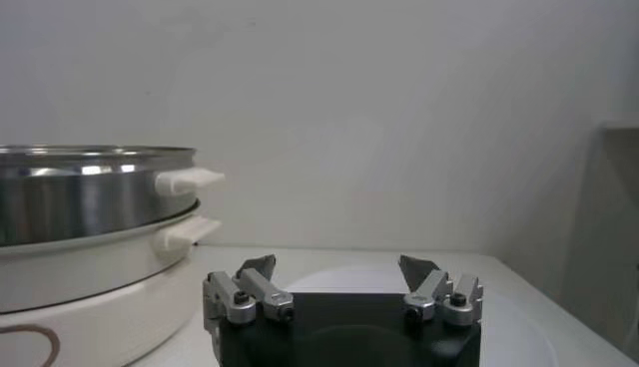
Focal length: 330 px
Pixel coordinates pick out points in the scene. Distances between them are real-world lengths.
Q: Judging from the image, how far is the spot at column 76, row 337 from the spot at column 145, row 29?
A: 60.4 cm.
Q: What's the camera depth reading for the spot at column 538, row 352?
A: 35.5 cm.
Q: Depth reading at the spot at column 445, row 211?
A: 69.0 cm.
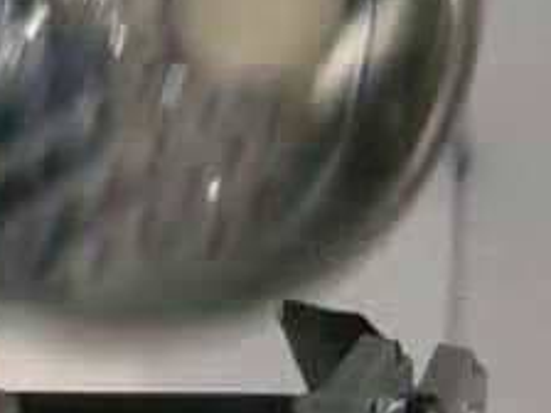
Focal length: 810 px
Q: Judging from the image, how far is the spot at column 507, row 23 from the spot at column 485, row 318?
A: 19.7 cm.
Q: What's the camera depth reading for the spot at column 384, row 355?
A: 18.6 cm.
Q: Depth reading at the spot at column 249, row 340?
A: 50.1 cm.
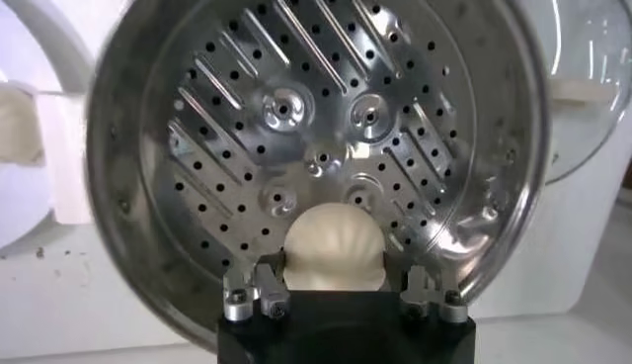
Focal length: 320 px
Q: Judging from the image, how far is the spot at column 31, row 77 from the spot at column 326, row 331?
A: 37.8 cm.
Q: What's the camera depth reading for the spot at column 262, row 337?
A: 13.1 cm.
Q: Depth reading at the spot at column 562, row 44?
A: 42.7 cm.
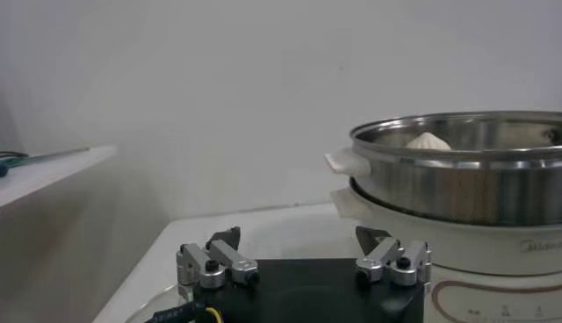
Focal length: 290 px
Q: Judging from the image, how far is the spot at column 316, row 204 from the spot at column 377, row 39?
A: 41.1 cm.
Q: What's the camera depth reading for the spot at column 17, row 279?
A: 75.4 cm.
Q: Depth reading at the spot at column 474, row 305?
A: 29.1 cm.
